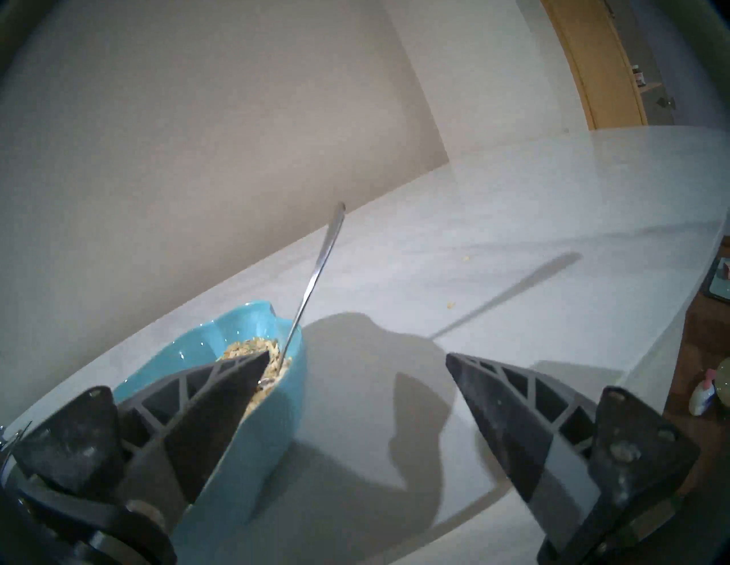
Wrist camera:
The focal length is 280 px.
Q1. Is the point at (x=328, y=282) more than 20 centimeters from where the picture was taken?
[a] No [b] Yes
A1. b

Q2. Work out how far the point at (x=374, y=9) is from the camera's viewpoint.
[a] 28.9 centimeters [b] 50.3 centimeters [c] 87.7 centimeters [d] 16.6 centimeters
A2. c

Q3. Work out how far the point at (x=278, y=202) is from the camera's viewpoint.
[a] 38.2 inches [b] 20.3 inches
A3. a

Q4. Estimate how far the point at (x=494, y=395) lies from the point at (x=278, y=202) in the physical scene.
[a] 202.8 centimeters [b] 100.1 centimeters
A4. b

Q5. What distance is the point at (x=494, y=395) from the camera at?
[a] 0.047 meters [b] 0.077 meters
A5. b

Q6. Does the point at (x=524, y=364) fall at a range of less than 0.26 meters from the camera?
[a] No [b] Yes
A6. b

